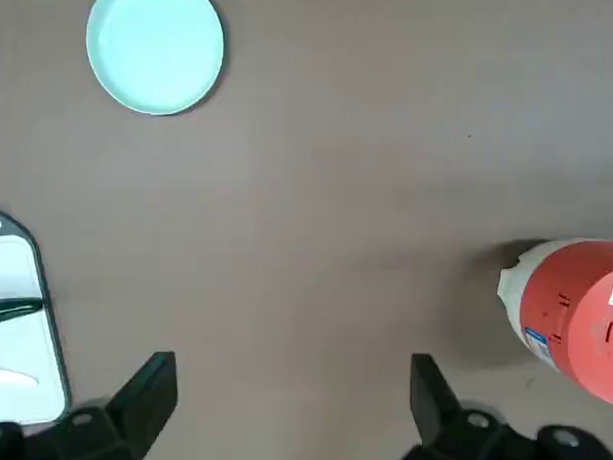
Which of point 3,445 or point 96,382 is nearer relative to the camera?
point 3,445

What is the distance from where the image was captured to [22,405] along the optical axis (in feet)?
2.106

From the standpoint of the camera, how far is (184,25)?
54.8cm

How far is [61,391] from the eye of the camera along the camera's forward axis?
0.634 meters

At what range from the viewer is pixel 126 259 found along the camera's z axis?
23.77 inches

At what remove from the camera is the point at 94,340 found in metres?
0.624

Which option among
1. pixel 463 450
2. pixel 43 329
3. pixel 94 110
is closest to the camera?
pixel 463 450

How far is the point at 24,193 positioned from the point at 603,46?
0.853 meters

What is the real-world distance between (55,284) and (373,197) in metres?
0.499

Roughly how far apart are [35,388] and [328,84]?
65.2cm

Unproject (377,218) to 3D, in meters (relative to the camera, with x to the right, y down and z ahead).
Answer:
(0.104, -0.017, 0.581)

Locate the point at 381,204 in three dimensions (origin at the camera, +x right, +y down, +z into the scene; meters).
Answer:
(0.109, -0.037, 0.578)

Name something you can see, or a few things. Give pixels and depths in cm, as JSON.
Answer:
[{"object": "cooker", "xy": [582, 317], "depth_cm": 41.1}]

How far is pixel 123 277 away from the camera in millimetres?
608

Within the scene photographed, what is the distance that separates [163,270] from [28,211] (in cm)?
21.9

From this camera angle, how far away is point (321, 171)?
57.4cm

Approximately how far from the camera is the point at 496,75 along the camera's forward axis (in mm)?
546

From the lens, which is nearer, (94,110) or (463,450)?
(463,450)
